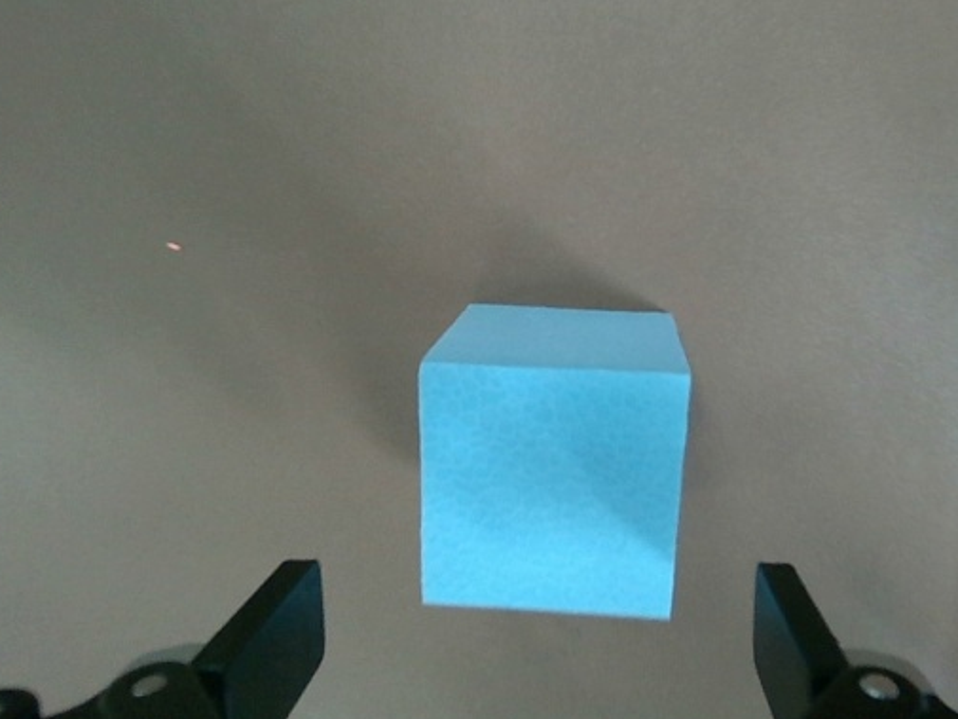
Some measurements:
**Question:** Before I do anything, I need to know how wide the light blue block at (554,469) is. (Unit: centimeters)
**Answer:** Just about 5.6 cm.

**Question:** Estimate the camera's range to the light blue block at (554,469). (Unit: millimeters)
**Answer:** Its depth is about 155 mm.

